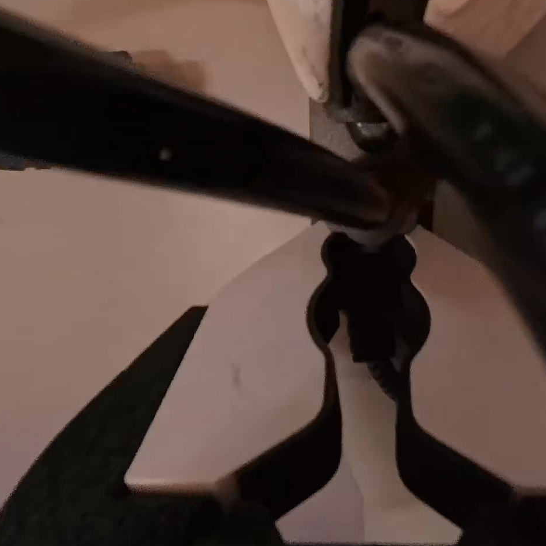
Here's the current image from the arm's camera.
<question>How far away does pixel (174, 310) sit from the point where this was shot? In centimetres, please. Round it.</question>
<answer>19cm</answer>
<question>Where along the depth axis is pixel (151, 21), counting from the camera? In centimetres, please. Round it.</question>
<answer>16cm</answer>
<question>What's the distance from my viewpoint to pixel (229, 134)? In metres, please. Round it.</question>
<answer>0.04m</answer>
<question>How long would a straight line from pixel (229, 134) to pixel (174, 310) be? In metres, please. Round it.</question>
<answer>0.16m</answer>
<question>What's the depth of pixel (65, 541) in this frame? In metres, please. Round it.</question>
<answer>0.06m</answer>
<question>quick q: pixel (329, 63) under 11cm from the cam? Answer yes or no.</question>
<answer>yes</answer>
